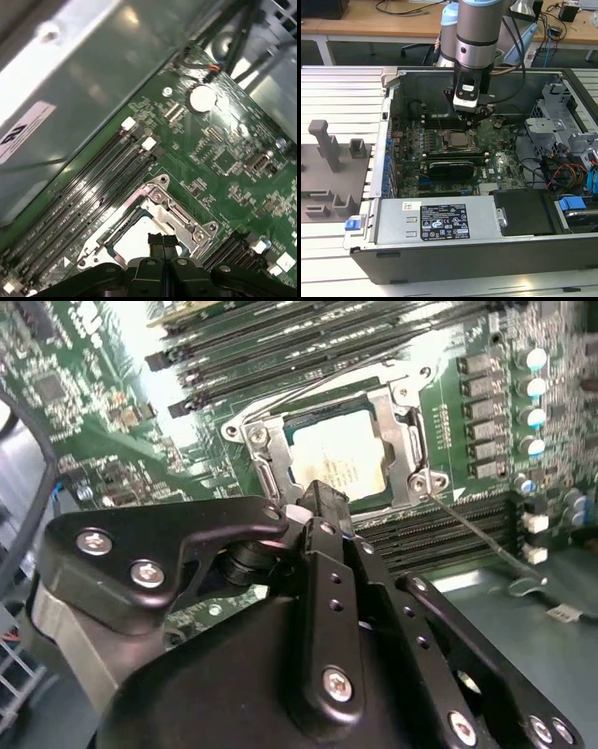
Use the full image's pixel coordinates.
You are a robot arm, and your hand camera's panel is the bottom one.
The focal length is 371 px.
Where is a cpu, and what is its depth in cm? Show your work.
Position in the image: (341, 455)
Endpoints: (293, 471), (383, 449)
Span in the image = sqrt((383 - 293)**2 + (471 - 449)**2) = 93 px
Physical span ~ 4.5 cm
Depth = focal length * physical span / span in the image = 371 * 4.5 / 93 = 18.0 cm
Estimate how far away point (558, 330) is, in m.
0.160
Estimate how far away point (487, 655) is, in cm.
9.7
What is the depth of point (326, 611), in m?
0.079
